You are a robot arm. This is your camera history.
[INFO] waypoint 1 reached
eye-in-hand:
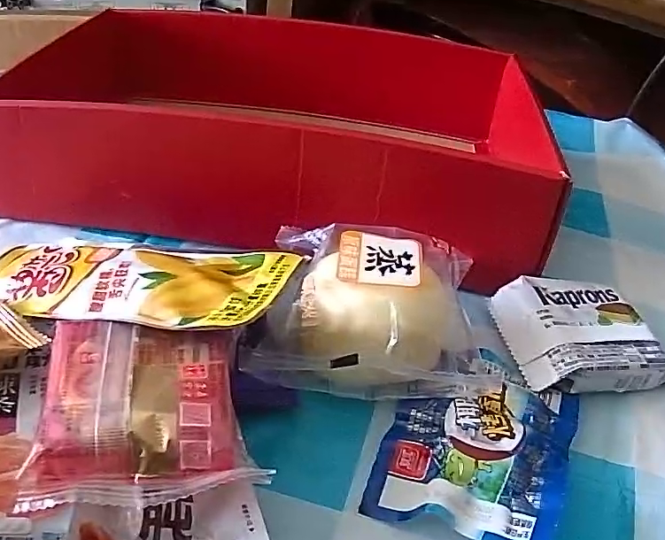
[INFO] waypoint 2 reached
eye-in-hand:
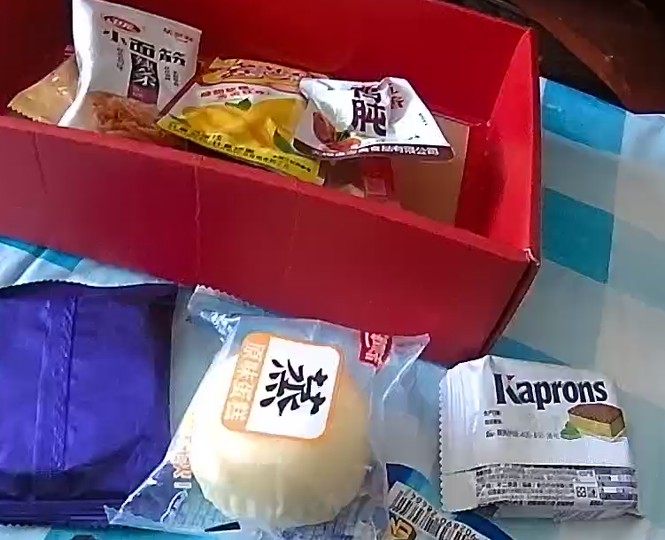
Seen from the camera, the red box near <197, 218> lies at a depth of 23.3 centimeters.
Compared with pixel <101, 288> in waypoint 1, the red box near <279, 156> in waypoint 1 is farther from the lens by 4.6 centimeters.
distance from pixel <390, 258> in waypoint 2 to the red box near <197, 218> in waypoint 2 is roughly 7.0 centimeters
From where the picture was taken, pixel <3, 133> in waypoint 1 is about 28.9 centimeters away.
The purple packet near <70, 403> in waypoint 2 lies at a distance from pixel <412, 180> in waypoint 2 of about 19.7 centimeters.
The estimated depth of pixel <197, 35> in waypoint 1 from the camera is 43.5 centimeters.
